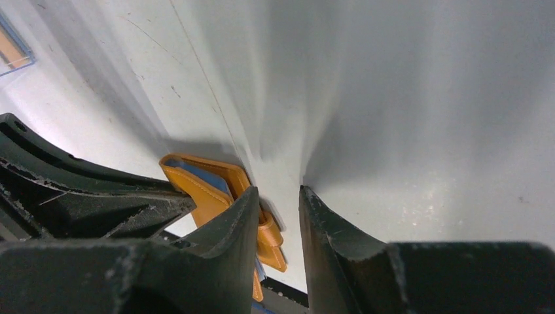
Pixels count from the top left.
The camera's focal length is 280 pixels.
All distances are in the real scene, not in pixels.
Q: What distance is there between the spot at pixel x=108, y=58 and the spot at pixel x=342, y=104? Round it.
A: 15 cm.
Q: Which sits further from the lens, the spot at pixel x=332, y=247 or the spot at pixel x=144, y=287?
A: The spot at pixel x=332, y=247.
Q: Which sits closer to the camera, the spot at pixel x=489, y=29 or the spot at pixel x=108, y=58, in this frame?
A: The spot at pixel x=489, y=29.
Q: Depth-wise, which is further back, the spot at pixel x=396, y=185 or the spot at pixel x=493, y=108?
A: The spot at pixel x=396, y=185.
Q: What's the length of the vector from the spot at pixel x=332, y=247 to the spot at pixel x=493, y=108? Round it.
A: 6 cm.
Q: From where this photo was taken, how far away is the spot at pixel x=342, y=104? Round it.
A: 11 cm.
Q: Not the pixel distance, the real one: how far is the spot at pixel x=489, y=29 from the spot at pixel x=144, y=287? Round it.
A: 9 cm.
